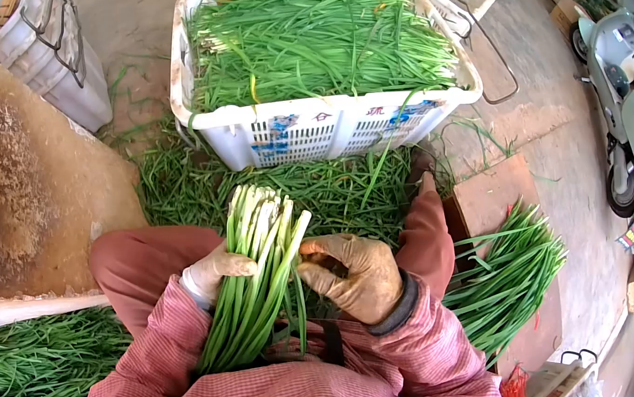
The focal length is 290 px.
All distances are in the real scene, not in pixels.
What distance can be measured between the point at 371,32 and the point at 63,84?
827 millimetres

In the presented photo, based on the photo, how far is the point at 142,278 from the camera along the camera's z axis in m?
0.35

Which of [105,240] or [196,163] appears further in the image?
[196,163]

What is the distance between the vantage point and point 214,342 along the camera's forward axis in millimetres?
274

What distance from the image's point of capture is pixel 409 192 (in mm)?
807

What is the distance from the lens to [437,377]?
24.4 cm

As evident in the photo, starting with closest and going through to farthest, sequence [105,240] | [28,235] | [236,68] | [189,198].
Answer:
[28,235], [105,240], [236,68], [189,198]

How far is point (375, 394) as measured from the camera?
22.8 cm

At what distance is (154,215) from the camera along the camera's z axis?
0.71 m

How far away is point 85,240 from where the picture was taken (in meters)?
0.36

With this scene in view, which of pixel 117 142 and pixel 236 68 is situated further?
pixel 117 142

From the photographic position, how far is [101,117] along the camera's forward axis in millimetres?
747

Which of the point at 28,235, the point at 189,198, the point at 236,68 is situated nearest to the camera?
the point at 28,235

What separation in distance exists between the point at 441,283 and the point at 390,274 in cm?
26.9

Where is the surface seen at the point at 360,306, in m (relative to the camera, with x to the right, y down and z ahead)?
(0.043, 0.096, 0.245)

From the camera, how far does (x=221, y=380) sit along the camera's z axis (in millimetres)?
234

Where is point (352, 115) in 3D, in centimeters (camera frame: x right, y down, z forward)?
(7.6, -16.8, 56.6)

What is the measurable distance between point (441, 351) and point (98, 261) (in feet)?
1.56

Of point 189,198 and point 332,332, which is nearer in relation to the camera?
point 332,332

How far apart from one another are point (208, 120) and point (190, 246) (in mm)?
244

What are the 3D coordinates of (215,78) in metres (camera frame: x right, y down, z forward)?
(-0.214, -0.272, 0.566)

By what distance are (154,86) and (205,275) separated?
0.88m

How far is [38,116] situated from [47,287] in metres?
0.32
